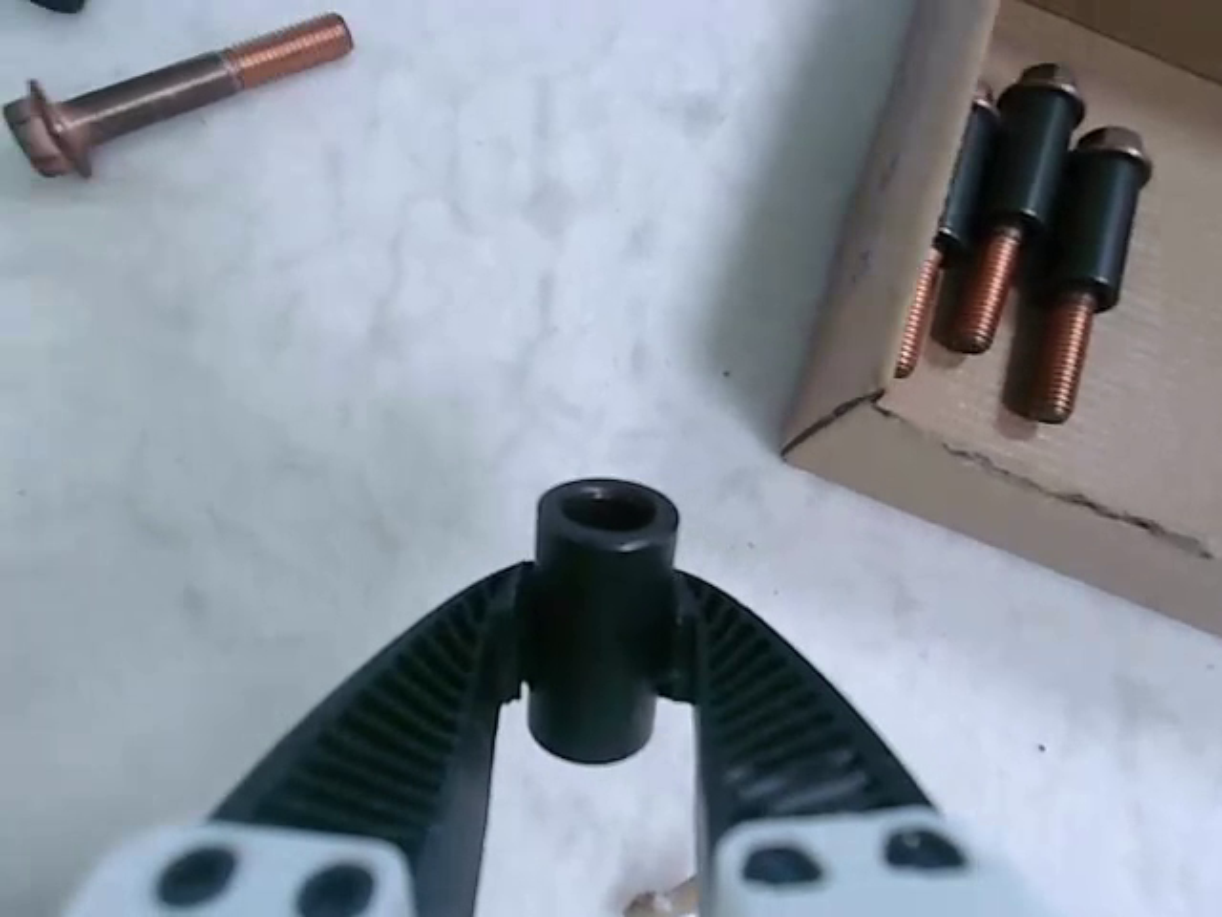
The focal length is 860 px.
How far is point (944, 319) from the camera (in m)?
0.209
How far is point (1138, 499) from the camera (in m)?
0.206
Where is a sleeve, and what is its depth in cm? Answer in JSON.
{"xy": [598, 623], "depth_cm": 11.7}
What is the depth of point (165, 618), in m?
0.170
